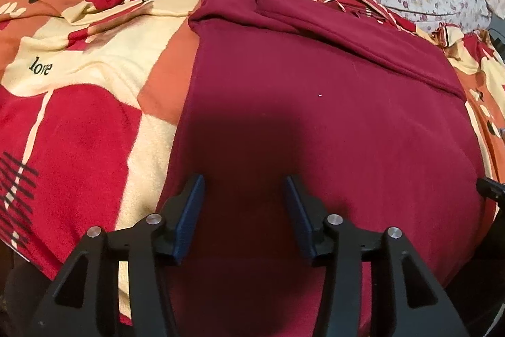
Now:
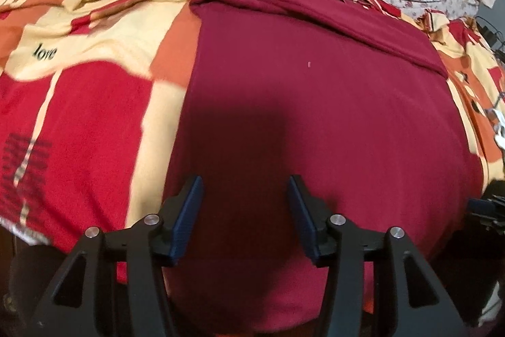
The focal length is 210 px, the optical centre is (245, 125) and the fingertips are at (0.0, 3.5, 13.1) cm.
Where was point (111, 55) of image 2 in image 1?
[101, 78]
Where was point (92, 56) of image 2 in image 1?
[82, 77]
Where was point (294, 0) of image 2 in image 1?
[305, 16]
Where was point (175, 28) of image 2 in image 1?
[171, 47]
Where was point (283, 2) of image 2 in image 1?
[293, 19]
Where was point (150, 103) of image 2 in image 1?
[140, 133]
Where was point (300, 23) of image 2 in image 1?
[311, 43]
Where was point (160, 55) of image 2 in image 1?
[151, 80]
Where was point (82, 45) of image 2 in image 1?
[76, 62]
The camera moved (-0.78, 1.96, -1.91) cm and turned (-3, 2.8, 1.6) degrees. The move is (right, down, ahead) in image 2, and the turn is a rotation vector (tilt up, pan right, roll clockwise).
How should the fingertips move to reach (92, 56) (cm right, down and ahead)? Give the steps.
Same point in image 1: (82, 77)
Lens distortion: too large to triangulate
Estimated depth ≈ 15.2 cm
Right of the camera ≈ -14.5 cm
Down from the camera ≈ -6.5 cm
From the fingertips = (right, down, depth) - fingertips = (-14.5, -6.5, 15.2) - (0.0, 3.5, 13.1) = (-14.5, -10.0, 2.1) cm
Would closing now pinch that exact spot? no
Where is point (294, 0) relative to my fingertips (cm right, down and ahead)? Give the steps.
Same point in image 1: (305, 16)
Lens distortion: too large to triangulate
Estimated depth ≈ 20.7 cm
Right of the camera ≈ 5.6 cm
Down from the camera ≈ -14.4 cm
From the fingertips = (right, down, depth) - fingertips = (5.6, -14.4, 20.7) - (0.0, 3.5, 13.1) = (5.6, -17.9, 7.6) cm
Would closing now pinch that exact spot? no
